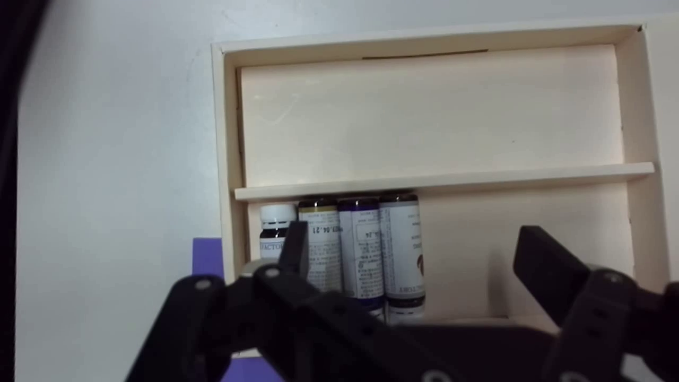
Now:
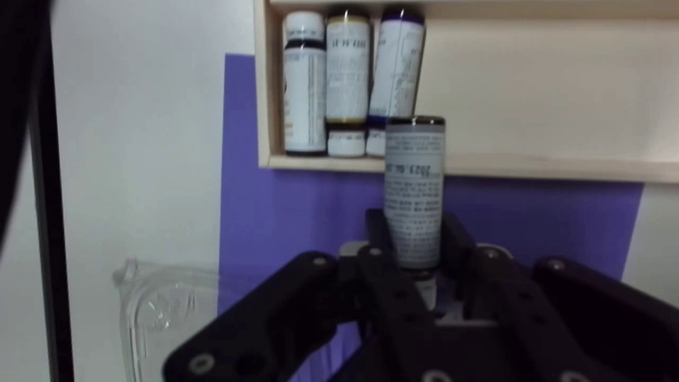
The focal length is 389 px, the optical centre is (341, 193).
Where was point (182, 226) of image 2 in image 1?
out of view
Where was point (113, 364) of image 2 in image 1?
out of view
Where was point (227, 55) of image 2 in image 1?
[195, 239]
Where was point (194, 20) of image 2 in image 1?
[161, 212]
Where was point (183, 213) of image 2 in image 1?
out of view
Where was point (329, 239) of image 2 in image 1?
out of view
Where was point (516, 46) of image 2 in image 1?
[462, 217]
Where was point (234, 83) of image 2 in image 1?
[201, 269]
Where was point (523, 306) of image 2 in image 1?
on the gripper
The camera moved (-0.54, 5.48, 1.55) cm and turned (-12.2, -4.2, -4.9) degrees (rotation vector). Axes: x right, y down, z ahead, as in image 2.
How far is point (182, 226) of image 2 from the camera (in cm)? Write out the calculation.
Match in image 1: out of view, so can't triangulate
Depth ≈ 25.8 cm
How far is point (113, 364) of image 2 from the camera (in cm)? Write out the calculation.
Match in image 1: out of view, so can't triangulate
Depth ≈ 28.4 cm
